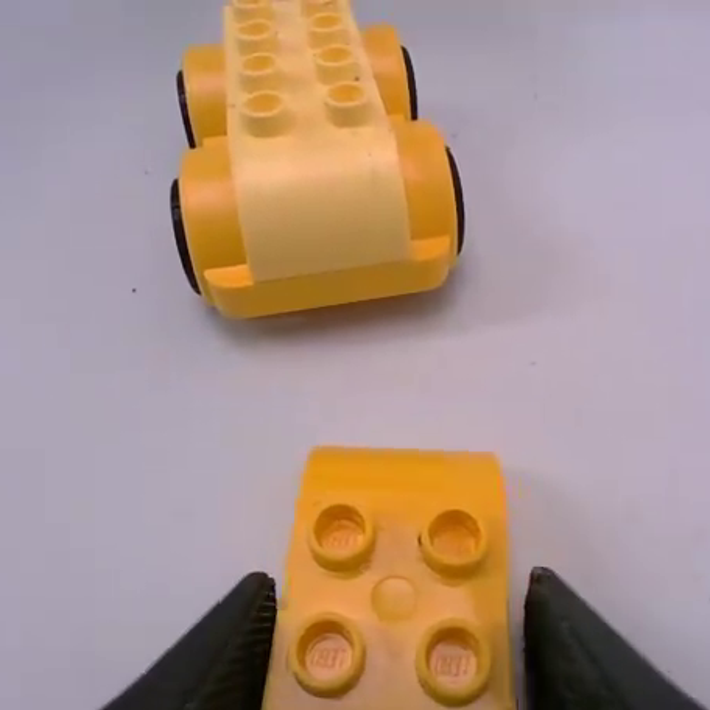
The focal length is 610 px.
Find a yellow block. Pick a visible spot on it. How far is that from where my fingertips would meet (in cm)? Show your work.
Where the fingertips would meet: pixel (400, 604), depth ≈ 9.5 cm
Yellow block: pixel (391, 657), depth ≈ 7.9 cm
Forward = object depth − fingertip depth = 7.9 − 9.5 = -1.6 cm
Right of the fingertips ≈ -0.1 cm
Down from the fingertips ≈ 0.1 cm
Distance = √(forward² + right² + down²) = √((-1.6)² + (-0.1)² + 0.1²) = 1.6 cm
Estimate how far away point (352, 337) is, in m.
0.139
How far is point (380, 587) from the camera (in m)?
0.083
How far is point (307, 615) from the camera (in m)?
0.081
